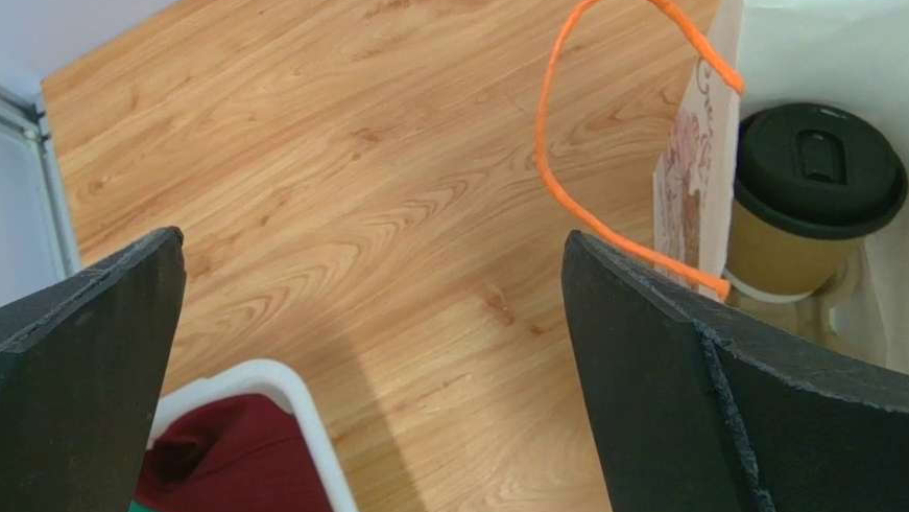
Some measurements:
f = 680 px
Operator: what sideways move puts the gripper in line with the round black lid? [m] Reply in plain English.
Robot: From here, 0.234 metres right.
Operator: I need the approach-axis distance from the fingertips to the round black lid. [m] Reply in plain English.
Robot: Something like 0.142 metres.
